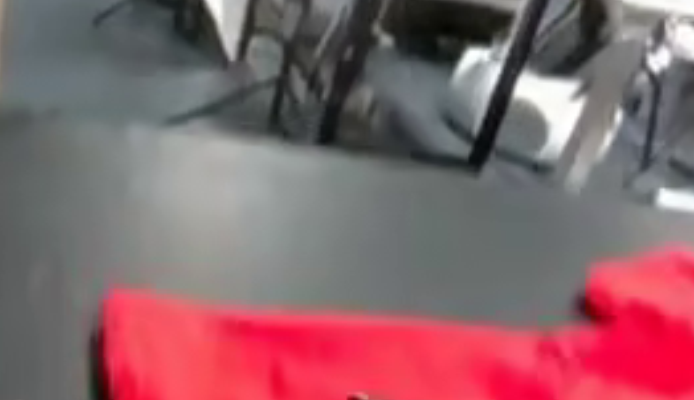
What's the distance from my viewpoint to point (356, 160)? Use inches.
Around 27.2 in.
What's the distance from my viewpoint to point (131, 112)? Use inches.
Around 103.9 in.
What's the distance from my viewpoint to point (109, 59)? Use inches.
Around 117.3 in.
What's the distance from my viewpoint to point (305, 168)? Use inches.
Around 25.6 in.
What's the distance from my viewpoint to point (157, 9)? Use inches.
Around 143.3 in.
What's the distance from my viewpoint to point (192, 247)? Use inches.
Around 20.2 in.
